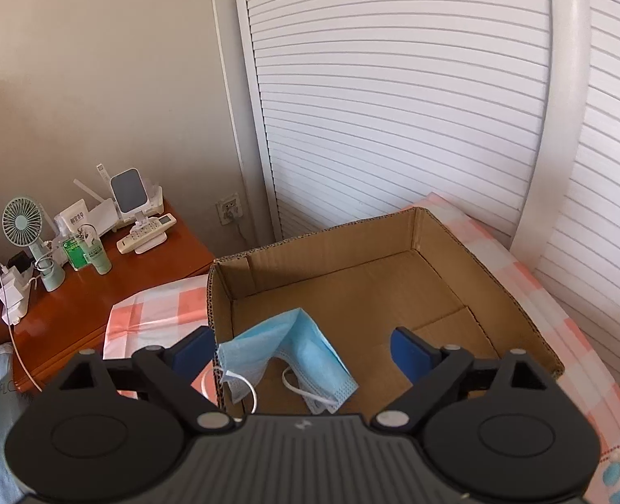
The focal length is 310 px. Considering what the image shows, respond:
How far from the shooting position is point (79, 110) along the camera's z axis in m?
0.533

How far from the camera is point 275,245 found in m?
0.325

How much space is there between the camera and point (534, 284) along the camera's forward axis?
0.328 m

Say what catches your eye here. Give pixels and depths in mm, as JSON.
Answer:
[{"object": "wooden nightstand", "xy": [102, 286], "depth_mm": 485}, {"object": "open cardboard box", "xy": [442, 277], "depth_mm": 339}, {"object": "blue face mask", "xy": [289, 352], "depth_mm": 260}]

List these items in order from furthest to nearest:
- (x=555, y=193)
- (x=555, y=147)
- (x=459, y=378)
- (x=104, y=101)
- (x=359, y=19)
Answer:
(x=104, y=101), (x=359, y=19), (x=555, y=193), (x=555, y=147), (x=459, y=378)

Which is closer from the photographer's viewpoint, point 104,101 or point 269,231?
point 104,101

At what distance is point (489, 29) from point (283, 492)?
488 millimetres

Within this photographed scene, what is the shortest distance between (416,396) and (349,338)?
0.767ft

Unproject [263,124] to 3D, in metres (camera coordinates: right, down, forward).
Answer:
(-0.136, -0.375, 0.840)

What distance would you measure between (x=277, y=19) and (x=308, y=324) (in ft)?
2.259

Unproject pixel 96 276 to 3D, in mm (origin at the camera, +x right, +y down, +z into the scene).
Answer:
(-432, 47, 508)

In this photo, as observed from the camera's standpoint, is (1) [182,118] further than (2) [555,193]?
Yes

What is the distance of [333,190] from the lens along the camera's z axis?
751 mm

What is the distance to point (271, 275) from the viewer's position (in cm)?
34.5

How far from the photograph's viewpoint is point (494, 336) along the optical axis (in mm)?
256

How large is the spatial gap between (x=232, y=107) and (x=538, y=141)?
2.560 ft

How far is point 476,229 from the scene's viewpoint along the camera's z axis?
1.403 feet

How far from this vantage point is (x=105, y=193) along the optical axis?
2.238 ft
